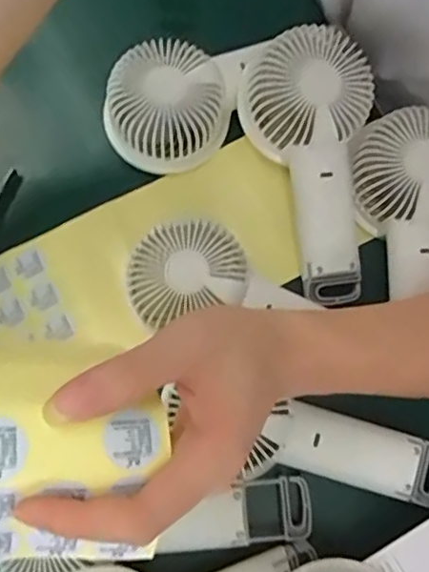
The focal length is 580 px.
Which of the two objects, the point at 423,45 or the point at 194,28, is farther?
the point at 194,28

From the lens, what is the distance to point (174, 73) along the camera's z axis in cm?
40.3

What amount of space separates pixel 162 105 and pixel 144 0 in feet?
0.345

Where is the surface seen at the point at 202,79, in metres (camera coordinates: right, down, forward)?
(-0.008, -0.141, 0.406)

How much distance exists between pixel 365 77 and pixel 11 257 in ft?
0.889

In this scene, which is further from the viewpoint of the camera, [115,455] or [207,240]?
[207,240]

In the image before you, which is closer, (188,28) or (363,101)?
(363,101)

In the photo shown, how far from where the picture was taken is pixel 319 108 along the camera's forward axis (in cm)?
38.0

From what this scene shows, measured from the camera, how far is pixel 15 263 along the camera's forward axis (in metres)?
0.416

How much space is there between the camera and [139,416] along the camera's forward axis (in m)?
0.238

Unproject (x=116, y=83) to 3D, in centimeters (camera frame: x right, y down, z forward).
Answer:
(-6.7, -13.8, 40.4)

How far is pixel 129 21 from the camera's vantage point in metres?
0.449

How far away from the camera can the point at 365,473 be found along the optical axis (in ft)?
1.182

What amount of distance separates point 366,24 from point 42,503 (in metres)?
0.364

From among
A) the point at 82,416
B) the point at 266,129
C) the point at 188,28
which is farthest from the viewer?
the point at 188,28

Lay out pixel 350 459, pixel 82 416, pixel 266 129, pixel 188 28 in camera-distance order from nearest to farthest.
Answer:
1. pixel 82 416
2. pixel 350 459
3. pixel 266 129
4. pixel 188 28

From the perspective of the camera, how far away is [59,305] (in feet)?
1.343

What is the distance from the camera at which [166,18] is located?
46.1 cm

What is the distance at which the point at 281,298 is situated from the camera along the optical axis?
403 mm

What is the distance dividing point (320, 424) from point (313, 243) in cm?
11.8

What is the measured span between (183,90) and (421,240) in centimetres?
18.8

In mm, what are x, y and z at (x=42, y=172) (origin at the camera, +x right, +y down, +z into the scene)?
(-135, -89, 460)

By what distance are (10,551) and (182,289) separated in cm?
18.6
